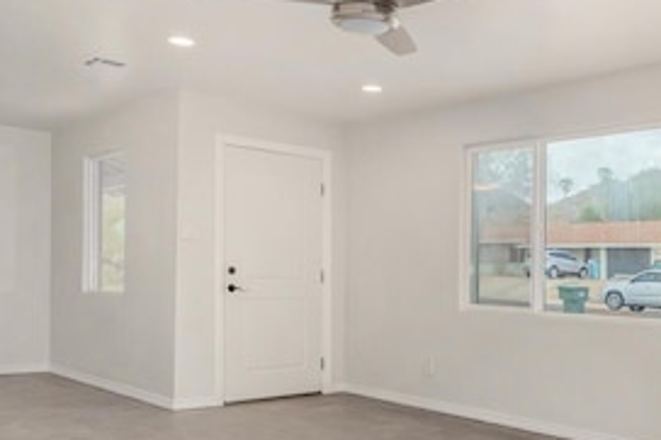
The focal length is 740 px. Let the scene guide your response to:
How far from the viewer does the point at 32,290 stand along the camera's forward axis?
8.34 meters

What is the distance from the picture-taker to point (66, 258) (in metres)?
7.96

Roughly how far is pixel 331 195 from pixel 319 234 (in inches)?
15.0

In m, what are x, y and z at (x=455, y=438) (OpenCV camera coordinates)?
(0.86, 1.50, 4.87)

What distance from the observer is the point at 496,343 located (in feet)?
17.8

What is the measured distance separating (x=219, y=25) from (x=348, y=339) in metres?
3.40

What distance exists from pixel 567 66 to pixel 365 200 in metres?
2.56

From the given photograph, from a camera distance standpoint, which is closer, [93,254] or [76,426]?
[76,426]

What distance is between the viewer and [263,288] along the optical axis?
649 centimetres

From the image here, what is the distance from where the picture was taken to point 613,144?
15.8ft

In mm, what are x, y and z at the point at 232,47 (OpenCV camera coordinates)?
(-558, -1036, 4816)

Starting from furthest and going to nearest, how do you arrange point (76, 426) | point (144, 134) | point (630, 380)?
point (144, 134) > point (76, 426) > point (630, 380)

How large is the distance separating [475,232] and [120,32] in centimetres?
284

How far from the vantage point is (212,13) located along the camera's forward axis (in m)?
4.20

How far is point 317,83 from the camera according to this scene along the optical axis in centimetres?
558

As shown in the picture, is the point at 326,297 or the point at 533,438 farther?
the point at 326,297

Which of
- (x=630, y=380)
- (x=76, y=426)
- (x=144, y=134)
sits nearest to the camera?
(x=630, y=380)

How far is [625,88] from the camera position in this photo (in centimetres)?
467

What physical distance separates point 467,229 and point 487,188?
36 cm

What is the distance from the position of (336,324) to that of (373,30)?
4.00 metres

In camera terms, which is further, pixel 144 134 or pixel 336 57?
pixel 144 134

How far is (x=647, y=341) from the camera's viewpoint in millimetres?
4353

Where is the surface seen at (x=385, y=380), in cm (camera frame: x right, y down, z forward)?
(50, 142, 644)
